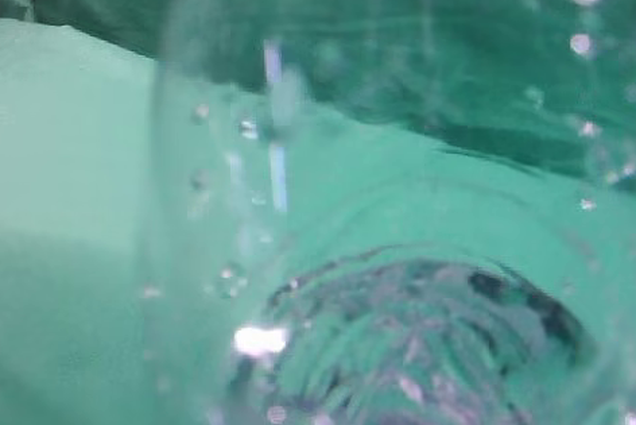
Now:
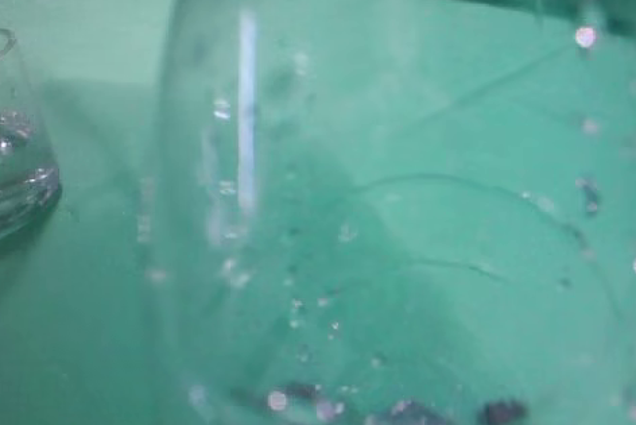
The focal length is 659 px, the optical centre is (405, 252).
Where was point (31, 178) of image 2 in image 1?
out of view
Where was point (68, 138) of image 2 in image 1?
out of view
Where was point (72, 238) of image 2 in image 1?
out of view
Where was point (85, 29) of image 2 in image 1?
out of view
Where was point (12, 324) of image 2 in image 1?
out of view
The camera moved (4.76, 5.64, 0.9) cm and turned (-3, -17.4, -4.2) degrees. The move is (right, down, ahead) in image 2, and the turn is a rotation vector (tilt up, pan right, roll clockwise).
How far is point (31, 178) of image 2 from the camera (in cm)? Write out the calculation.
Match in image 1: out of view, so can't triangulate
Estimated depth ≈ 32.0 cm
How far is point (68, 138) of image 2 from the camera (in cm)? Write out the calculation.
Match in image 1: out of view, so can't triangulate
Estimated depth ≈ 38.2 cm
